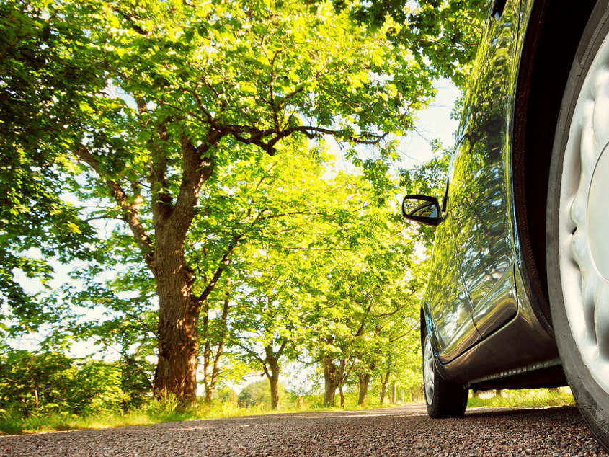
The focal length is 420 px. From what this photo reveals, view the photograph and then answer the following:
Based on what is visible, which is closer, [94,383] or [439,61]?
[439,61]

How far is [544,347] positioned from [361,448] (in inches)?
46.6

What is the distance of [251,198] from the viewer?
12.7 meters

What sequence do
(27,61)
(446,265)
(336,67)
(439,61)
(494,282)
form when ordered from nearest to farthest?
(494,282)
(446,265)
(27,61)
(439,61)
(336,67)

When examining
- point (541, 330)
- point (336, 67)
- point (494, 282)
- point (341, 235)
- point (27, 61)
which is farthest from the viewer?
point (341, 235)

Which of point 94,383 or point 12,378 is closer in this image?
point 12,378

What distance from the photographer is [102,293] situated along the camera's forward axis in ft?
46.5

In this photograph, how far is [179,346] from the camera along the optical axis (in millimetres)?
9632

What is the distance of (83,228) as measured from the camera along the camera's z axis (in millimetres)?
8740

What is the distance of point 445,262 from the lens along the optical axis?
2547 mm

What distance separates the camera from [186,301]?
396 inches

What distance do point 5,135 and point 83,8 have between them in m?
4.29

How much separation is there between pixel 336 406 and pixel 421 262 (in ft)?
35.0

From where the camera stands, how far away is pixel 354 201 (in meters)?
13.7

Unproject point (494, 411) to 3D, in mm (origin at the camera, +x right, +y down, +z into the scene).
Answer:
(2374, 2281, 5257)

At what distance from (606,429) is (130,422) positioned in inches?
269

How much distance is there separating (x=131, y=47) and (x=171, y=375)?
6.87 m

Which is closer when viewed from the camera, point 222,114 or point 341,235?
point 222,114

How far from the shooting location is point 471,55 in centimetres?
763

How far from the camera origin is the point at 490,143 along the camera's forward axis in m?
1.71

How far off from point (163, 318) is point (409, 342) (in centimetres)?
2485

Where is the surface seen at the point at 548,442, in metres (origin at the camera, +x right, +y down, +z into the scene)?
(1.14, 1.00, 1.97)

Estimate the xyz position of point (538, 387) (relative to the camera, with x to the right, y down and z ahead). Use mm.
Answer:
(1396, 950, 2522)
